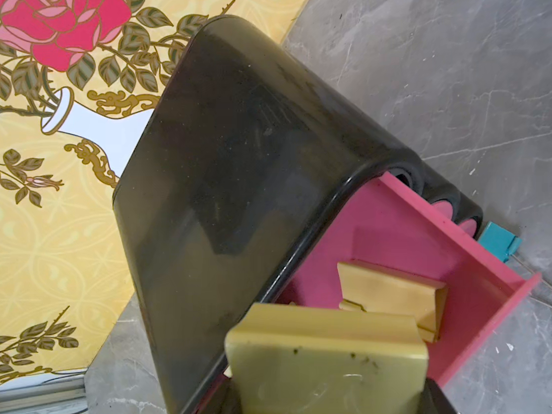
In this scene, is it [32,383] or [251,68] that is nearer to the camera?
[251,68]

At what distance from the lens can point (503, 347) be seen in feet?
0.757

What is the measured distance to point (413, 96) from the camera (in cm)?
32.2

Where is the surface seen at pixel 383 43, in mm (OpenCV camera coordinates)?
(122, -171, 361)

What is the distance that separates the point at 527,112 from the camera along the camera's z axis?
24.6cm

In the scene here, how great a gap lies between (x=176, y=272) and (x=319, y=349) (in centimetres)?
15.3

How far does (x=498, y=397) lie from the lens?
0.227 m

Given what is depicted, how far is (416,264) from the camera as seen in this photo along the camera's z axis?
15.5 centimetres

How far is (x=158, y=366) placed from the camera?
21.4cm

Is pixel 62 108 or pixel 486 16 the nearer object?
pixel 486 16

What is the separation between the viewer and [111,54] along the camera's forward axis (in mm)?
451

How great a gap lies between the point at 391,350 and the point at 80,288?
0.674 m

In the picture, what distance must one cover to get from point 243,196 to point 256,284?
0.046 metres

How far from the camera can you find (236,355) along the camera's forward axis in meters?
0.083

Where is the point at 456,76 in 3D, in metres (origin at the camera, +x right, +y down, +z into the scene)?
(0.171, -0.115, 0.294)

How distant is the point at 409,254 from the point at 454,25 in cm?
26.1

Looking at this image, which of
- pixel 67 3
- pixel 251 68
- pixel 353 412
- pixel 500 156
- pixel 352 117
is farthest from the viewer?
pixel 67 3

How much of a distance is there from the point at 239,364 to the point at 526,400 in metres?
0.246

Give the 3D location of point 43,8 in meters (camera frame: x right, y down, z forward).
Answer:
(-0.247, -0.201, 0.400)

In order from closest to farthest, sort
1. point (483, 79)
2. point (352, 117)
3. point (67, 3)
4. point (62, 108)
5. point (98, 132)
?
1. point (352, 117)
2. point (483, 79)
3. point (67, 3)
4. point (62, 108)
5. point (98, 132)

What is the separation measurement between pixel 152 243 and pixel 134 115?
319mm

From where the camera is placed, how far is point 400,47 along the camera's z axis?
0.344 meters

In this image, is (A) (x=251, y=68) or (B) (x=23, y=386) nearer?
(A) (x=251, y=68)
